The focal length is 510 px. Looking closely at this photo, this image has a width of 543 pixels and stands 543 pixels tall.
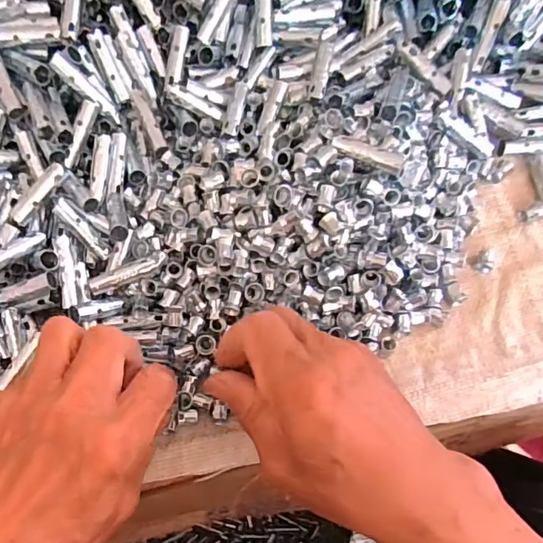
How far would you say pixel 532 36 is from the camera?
0.403 metres

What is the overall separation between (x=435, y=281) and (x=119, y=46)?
25.0cm

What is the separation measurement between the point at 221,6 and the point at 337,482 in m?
0.303

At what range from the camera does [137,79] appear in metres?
0.360

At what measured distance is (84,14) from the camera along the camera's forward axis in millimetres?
364

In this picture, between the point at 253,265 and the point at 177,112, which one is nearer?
the point at 253,265

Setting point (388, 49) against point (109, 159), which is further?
point (388, 49)

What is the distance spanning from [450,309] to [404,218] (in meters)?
0.069

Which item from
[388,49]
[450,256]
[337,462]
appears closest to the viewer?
[337,462]

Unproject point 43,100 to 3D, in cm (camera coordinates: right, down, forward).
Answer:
(-13.8, -9.8, 31.6)

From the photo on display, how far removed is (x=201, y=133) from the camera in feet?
1.170

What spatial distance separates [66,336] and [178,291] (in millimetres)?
91

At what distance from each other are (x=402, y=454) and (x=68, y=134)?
25.4 cm

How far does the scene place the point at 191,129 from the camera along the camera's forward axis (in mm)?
343

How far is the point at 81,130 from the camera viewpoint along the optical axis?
0.320 metres

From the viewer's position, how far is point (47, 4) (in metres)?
0.343

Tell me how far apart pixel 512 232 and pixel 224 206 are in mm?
194

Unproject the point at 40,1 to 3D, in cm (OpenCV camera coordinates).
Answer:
(-14.6, -16.2, 34.3)

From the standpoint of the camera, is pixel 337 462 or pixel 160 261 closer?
pixel 337 462

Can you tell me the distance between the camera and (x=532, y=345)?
34.0 centimetres

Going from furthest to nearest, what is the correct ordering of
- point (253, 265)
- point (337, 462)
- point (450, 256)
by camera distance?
1. point (450, 256)
2. point (253, 265)
3. point (337, 462)

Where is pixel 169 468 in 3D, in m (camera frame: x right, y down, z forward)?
(-0.059, 0.114, 0.275)

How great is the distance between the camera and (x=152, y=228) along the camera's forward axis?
1.076ft
